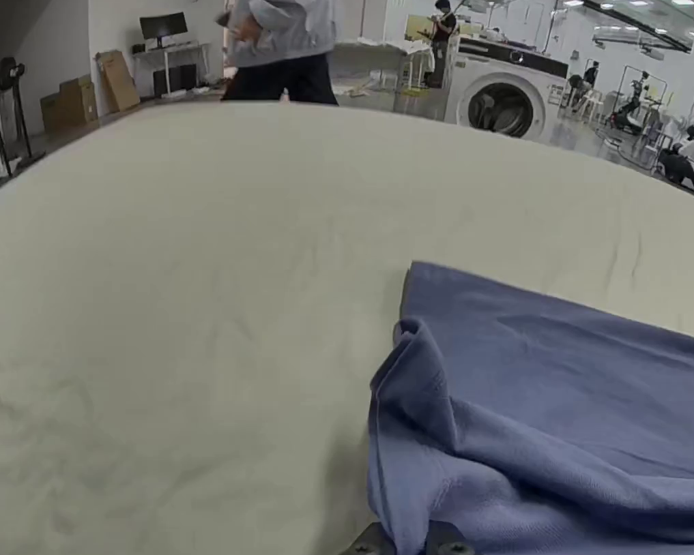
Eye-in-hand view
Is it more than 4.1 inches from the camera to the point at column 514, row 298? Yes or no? Yes
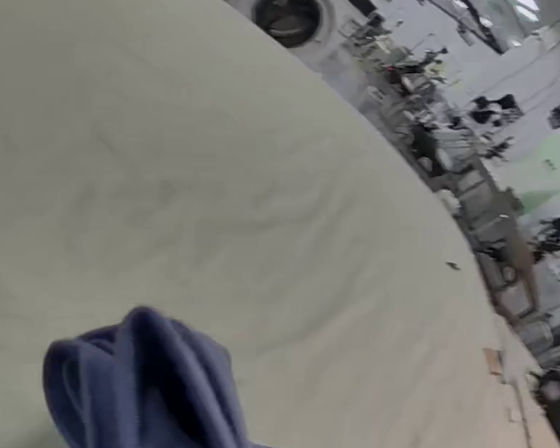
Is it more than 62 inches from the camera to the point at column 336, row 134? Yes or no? No
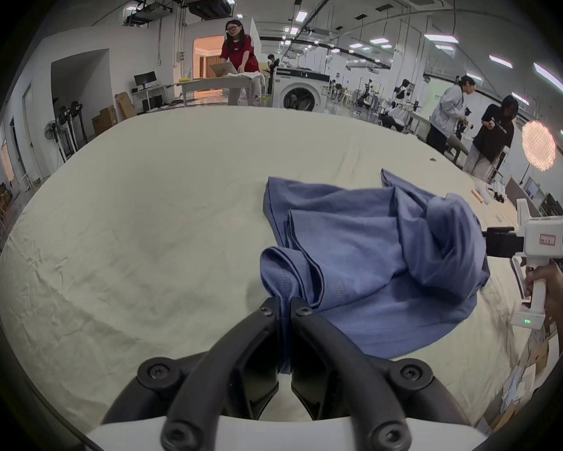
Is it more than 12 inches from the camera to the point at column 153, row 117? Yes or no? Yes
